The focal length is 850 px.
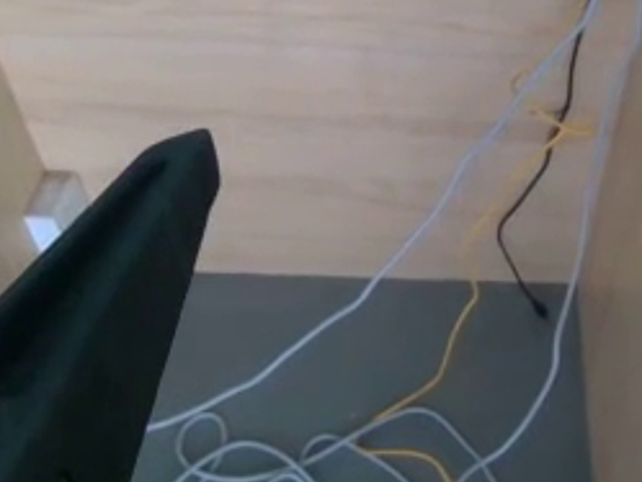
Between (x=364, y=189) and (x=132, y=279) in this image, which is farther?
(x=364, y=189)

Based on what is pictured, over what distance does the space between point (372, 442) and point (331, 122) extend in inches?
16.45

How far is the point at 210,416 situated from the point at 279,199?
0.300m

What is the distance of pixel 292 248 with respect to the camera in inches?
51.05

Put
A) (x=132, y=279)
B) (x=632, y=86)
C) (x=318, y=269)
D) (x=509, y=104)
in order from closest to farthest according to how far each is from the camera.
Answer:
(x=132, y=279), (x=632, y=86), (x=509, y=104), (x=318, y=269)

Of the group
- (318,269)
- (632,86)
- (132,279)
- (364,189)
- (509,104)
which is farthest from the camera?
(318,269)

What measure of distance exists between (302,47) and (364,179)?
21.8 cm

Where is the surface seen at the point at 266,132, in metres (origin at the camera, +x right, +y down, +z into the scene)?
(-0.062, -0.138, 1.135)

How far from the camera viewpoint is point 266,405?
1.217m

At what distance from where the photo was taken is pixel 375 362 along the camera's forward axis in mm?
1230

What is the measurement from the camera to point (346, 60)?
3.367 feet

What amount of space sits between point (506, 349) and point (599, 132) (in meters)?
0.344

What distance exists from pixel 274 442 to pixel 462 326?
29.8cm

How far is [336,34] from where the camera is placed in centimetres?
100.3

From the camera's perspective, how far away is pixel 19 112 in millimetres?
1162

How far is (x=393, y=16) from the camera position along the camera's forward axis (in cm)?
97.0

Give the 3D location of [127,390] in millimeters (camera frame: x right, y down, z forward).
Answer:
(-23, 18, 116)

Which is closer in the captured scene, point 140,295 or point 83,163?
point 140,295

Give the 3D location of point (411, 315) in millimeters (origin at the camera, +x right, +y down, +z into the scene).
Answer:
(134, 107, 1264)

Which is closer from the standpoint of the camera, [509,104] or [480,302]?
[509,104]

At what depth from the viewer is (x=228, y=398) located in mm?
1230

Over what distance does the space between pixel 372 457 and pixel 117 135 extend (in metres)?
0.527

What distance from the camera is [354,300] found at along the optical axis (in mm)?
1291
